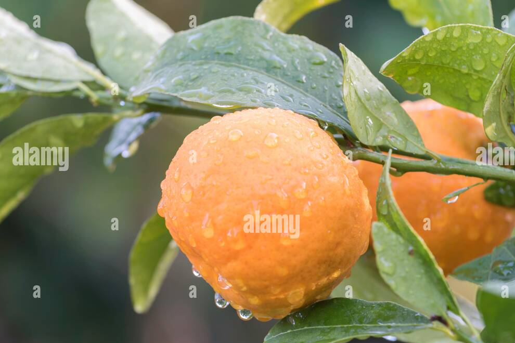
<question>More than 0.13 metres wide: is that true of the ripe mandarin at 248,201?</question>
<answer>Nope</answer>
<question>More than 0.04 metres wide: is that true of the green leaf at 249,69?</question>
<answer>Nope</answer>
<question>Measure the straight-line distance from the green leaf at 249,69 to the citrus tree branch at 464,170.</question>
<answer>0.07 metres</answer>
